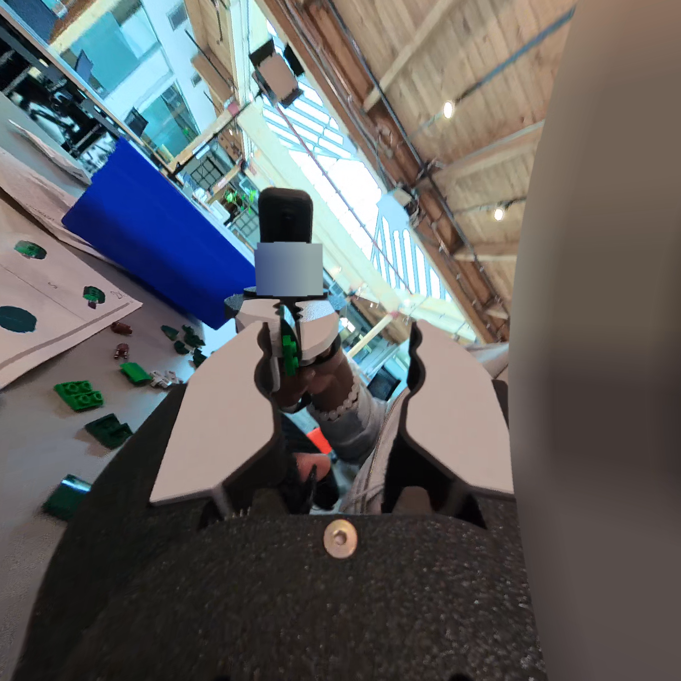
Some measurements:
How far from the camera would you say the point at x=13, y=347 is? 14.1 centimeters
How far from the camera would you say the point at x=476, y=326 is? 492.3 centimeters
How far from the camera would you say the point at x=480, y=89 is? 272.2 centimeters
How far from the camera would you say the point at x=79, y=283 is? 23.7 centimeters
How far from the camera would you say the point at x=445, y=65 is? 281.1 centimeters
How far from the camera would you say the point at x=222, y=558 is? 4.8 centimeters
